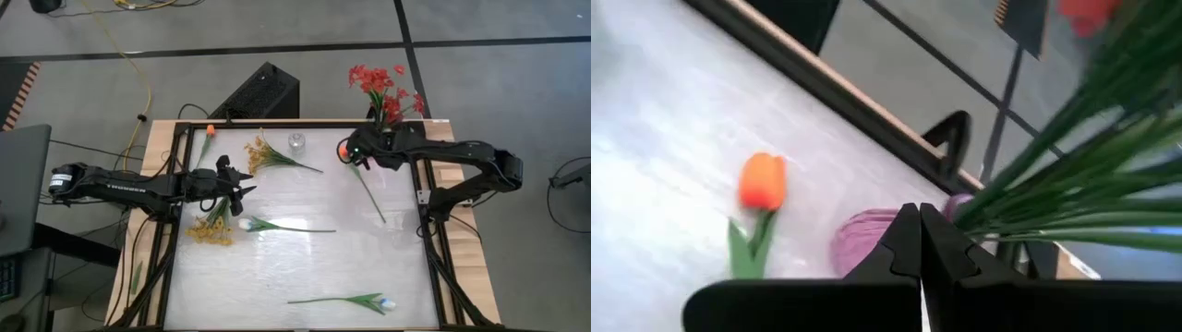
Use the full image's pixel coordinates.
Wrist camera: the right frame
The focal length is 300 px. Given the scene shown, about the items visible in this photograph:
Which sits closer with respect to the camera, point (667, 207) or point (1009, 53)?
point (667, 207)

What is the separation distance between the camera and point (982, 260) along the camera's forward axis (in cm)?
6.5

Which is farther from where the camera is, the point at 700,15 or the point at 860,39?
the point at 860,39

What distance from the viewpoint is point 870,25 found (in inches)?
64.19

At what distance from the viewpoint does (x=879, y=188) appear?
311 millimetres

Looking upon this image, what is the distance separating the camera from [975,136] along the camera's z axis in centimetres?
169.3

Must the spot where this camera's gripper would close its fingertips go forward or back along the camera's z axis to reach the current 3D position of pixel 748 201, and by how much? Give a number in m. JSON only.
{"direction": "forward", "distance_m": 0.121}

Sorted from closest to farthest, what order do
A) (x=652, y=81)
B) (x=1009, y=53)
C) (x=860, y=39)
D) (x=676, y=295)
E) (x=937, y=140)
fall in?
(x=676, y=295)
(x=652, y=81)
(x=937, y=140)
(x=860, y=39)
(x=1009, y=53)

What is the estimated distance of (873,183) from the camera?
31.1 centimetres

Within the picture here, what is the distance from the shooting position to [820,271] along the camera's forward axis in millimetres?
256

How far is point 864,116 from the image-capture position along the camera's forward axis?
0.321 metres

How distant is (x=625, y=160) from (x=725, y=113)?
3.15 inches

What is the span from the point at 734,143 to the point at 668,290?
0.122 meters

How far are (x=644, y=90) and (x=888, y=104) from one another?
128.9cm

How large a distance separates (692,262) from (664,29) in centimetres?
21.1

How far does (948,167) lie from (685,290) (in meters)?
0.257

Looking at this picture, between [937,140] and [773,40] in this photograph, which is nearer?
[773,40]

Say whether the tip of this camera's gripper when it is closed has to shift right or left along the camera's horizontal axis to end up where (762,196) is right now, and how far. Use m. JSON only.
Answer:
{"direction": "left", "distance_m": 0.109}

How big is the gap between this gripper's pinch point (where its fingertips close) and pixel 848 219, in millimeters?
184

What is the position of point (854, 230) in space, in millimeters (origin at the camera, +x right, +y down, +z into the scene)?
(-33, 59, 280)

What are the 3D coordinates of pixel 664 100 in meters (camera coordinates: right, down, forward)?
(-0.189, -0.056, 0.247)

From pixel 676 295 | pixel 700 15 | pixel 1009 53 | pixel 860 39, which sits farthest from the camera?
pixel 1009 53

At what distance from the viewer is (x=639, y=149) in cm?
22.7

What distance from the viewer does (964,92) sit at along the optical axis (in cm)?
178.3

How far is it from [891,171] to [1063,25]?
3259 millimetres

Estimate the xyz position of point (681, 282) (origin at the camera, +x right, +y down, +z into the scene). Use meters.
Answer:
(-0.149, 0.083, 0.210)

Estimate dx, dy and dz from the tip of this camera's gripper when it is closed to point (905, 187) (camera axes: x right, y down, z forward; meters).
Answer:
(0.007, 0.004, 0.217)
